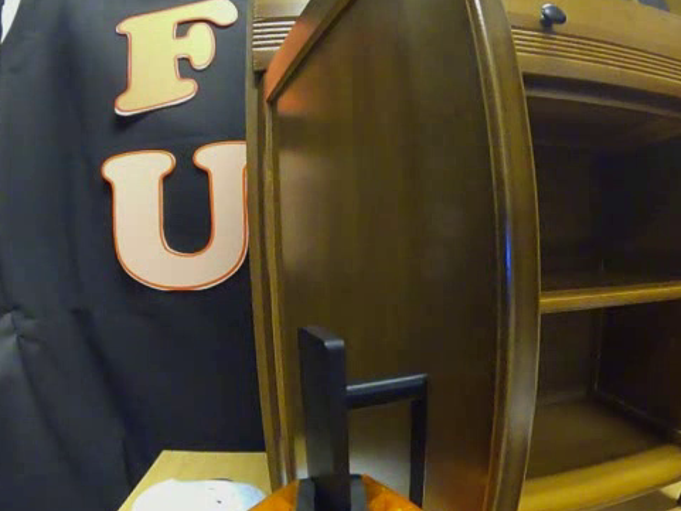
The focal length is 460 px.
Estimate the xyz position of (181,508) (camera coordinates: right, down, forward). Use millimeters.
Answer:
(-205, 370, 474)

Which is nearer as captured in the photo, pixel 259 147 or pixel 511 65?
pixel 511 65

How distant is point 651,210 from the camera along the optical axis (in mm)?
581

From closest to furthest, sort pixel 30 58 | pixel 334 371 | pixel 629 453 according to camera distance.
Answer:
pixel 334 371 → pixel 629 453 → pixel 30 58

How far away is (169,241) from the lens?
0.873 metres

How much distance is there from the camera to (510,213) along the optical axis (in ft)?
0.368

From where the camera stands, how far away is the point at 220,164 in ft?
2.850

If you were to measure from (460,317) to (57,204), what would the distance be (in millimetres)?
1007

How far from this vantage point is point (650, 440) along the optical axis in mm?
532

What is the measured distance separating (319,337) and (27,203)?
0.993m

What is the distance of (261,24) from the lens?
0.360m

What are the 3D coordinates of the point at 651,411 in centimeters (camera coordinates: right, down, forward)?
(51.8, 28.1, 57.7)

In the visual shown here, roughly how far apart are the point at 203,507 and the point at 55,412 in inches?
21.26

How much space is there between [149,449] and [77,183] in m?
0.728

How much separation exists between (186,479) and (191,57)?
3.209 feet

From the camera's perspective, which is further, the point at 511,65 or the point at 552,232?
the point at 552,232

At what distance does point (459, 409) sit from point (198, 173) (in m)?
0.845

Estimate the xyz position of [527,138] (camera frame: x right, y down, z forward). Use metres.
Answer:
(0.052, -0.038, 0.115)

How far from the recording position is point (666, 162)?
532mm

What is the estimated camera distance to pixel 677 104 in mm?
381

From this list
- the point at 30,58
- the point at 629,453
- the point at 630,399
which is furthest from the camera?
the point at 30,58

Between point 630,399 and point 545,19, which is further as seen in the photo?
point 630,399

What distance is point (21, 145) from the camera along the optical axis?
814 mm
